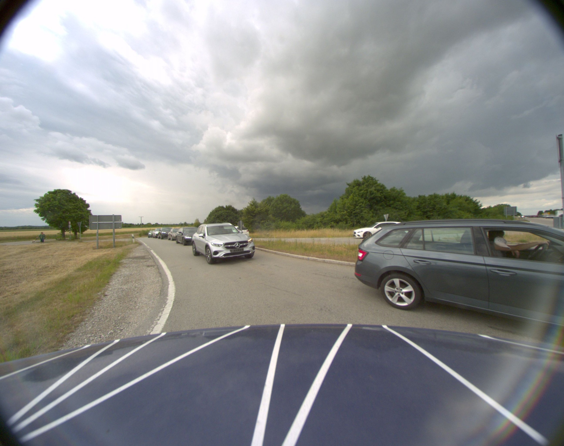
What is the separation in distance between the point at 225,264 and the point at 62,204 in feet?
129

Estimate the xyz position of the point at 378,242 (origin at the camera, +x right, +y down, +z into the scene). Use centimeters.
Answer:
(173, 31, 358)

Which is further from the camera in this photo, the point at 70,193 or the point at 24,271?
the point at 70,193

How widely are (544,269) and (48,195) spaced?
4928 cm

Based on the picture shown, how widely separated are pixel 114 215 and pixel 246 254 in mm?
16752

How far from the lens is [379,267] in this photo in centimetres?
345

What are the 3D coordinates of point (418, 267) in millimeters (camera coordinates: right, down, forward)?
(2076, 647, 3039)

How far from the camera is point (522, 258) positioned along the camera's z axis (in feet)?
9.83

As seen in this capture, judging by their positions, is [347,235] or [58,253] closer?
[58,253]

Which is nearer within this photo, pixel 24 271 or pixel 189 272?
pixel 189 272

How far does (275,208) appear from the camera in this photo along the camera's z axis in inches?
1591

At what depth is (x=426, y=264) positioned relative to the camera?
2982 mm

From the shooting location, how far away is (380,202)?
3395 cm

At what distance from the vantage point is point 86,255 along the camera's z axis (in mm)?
14204

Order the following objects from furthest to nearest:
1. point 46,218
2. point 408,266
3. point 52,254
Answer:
point 46,218
point 52,254
point 408,266

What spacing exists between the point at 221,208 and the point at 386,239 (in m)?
60.7

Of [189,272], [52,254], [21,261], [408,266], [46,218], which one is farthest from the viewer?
[46,218]

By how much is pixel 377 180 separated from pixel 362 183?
2.44 m

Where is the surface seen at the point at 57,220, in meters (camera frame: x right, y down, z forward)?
(-35.78, -0.76, 31.46)

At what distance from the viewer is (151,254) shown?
1249cm

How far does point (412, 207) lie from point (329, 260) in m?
32.5

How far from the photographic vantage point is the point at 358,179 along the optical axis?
120 ft

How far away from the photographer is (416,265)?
3.00 meters
